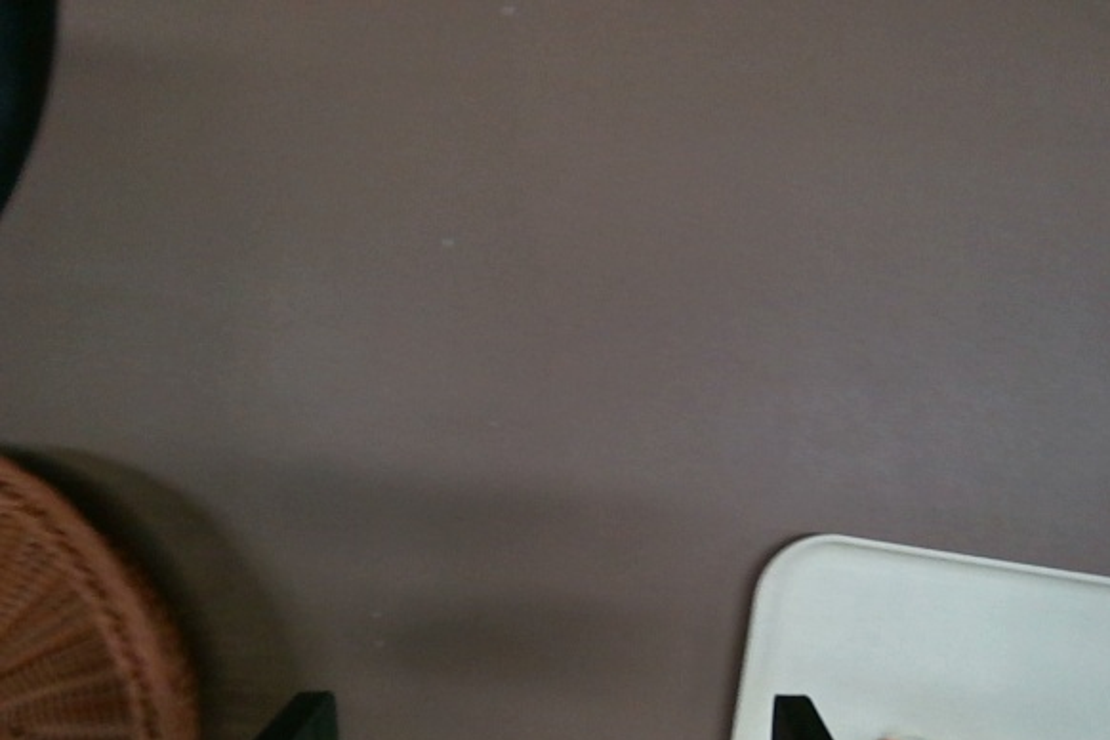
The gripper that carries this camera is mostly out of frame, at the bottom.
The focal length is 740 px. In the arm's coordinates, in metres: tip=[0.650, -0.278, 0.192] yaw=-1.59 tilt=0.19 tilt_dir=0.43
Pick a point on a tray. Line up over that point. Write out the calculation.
Tray: at (992, 651)
Spot straight below the gripper: (621, 579)
Offset right in the picture ~ 0.171 m
Offset up in the picture ~ -0.033 m
Picture right, in the arm's axes = (cos(yaw), sin(yaw)) = (cos(-1.59), sin(-1.59)) = (-0.019, -1.000)
Picture up, in the arm's axes = (-sin(yaw), cos(yaw)) = (1.000, -0.019)
Move = offset right * picture right + offset up * picture up = 0.171 * (-0.019, -1.000) + (-0.033) * (1.000, -0.019) = (-0.036, -0.170) m
New position = tip + move = (0.650, -0.278) + (-0.036, -0.170) = (0.614, -0.448) m
Distance to move = sqrt((-0.036)**2 + (-0.170)**2) = 0.174 m
Lined up before the move (within 0.02 m)? 0.174 >= 0.02, so no
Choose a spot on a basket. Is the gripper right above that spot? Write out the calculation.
Basket: at (79, 668)
Spot straight below the gripper: (621, 579)
Offset right in the picture ~ -0.260 m
Offset up in the picture ~ -0.041 m
Picture right, in the arm's axes = (cos(yaw), sin(yaw)) = (cos(-1.59), sin(-1.59)) = (-0.019, -1.000)
Picture up, in the arm's axes = (-sin(yaw), cos(yaw)) = (1.000, -0.019)
Move = offset right * picture right + offset up * picture up = -0.260 * (-0.019, -1.000) + (-0.041) * (1.000, -0.019) = (-0.036, 0.261) m
New position = tip + move = (0.650, -0.278) + (-0.036, 0.261) = (0.614, -0.017) m
Distance to move = sqrt((-0.036)**2 + 0.261**2) = 0.263 m
Lined up (within 0.02 m)? 0.263 >= 0.02, so no
